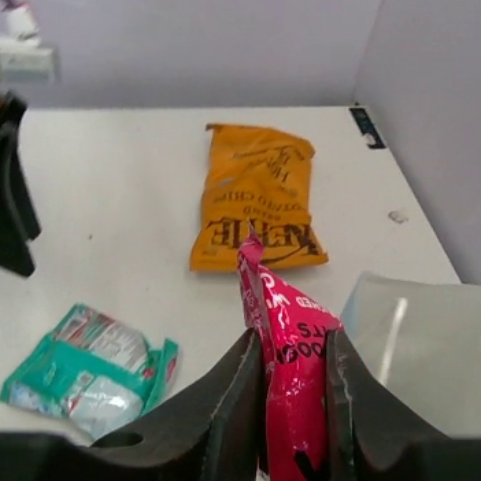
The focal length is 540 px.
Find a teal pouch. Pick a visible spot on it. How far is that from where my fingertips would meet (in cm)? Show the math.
Where the fingertips would meet: pixel (298, 343), depth: about 14.9 cm
Teal pouch: pixel (93, 372), depth: about 54.6 cm
Forward = object depth - fingertip depth = 54.6 - 14.9 = 39.7 cm
Right of the fingertips: about -22.6 cm
Down from the fingertips: about 7.4 cm
Distance = sqrt(forward^2 + right^2 + down^2) = sqrt(39.7^2 + (-22.6)^2 + 7.4^2) = 46.3 cm
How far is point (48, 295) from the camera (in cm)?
61.8
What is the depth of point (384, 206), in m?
0.843
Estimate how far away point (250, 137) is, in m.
0.789
